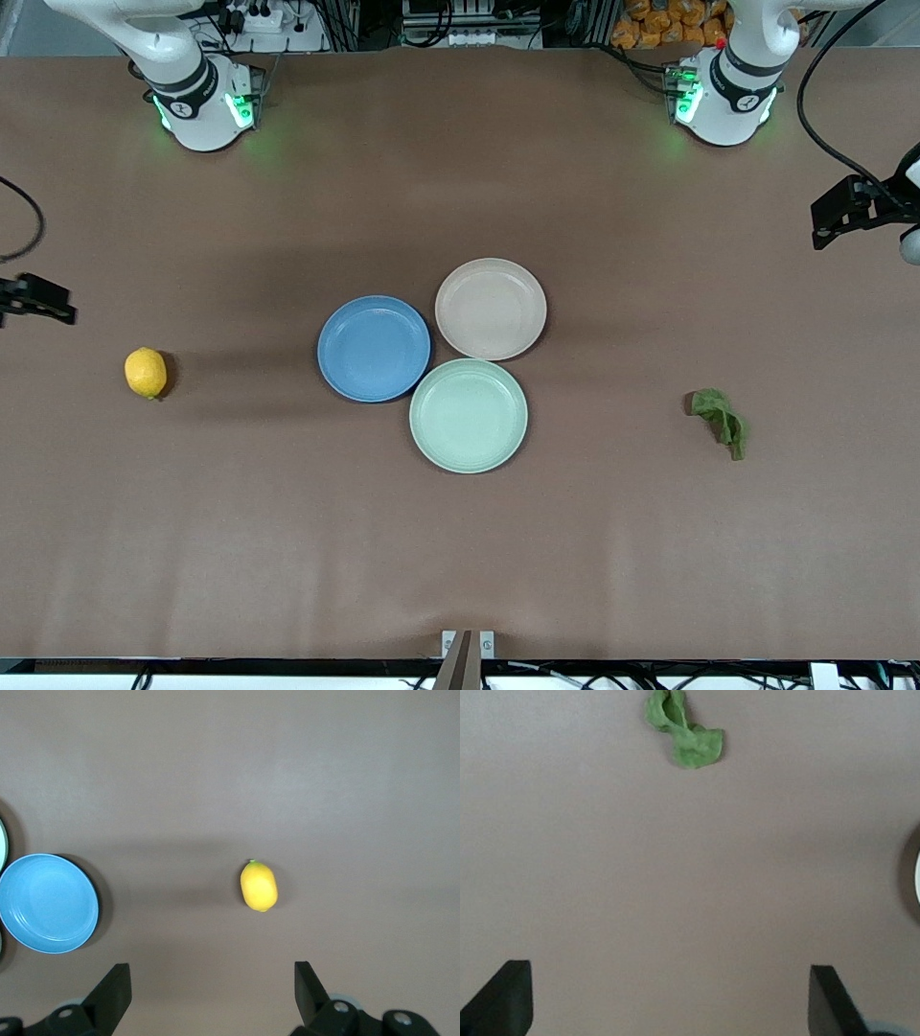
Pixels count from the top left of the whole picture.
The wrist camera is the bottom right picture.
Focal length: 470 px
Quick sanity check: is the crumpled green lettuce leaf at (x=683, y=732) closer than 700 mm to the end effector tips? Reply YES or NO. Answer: YES
